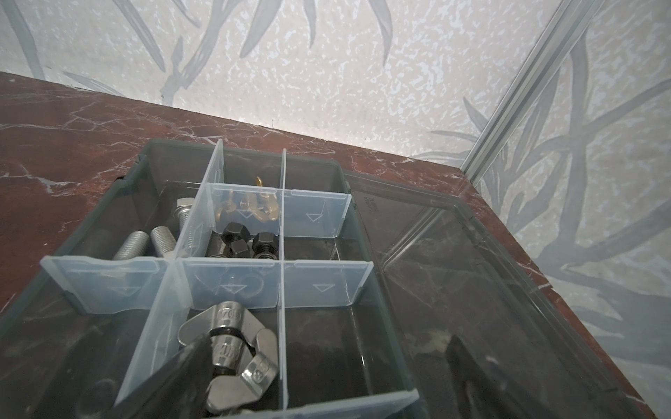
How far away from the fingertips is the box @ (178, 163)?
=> about 242 mm
